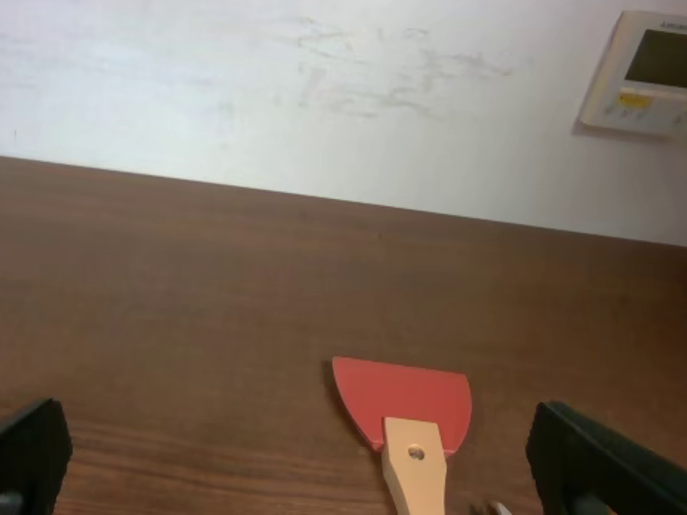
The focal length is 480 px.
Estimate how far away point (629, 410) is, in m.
0.360
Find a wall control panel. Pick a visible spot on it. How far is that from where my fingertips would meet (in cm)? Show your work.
Where the fingertips would meet: at (292, 423), depth ≈ 9.5 cm
Wall control panel: at (658, 73), depth ≈ 54.4 cm
Forward = object depth - fingertip depth = 54.4 - 9.5 = 44.9 cm
Right of the fingertips ≈ 41.6 cm
Down from the fingertips ≈ -23.2 cm
Total distance = √(forward² + right² + down²) = √(44.9² + 41.6² + (-23.2)²) = 65.5 cm
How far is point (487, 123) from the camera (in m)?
0.581
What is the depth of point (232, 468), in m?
0.278
